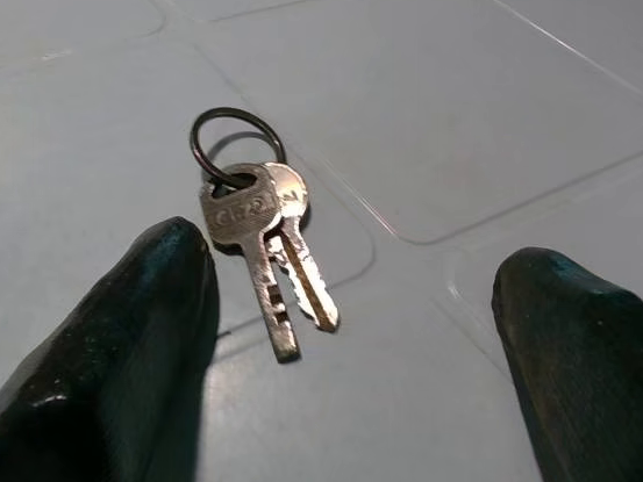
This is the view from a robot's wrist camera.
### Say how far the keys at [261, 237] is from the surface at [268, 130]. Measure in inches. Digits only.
1.3

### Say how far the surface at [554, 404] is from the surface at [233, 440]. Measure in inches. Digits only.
2.2

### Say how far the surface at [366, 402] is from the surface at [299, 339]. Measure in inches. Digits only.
0.7

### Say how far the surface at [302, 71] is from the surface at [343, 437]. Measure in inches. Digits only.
4.2

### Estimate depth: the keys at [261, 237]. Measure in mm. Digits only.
106

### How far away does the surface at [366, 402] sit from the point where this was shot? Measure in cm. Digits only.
9.2

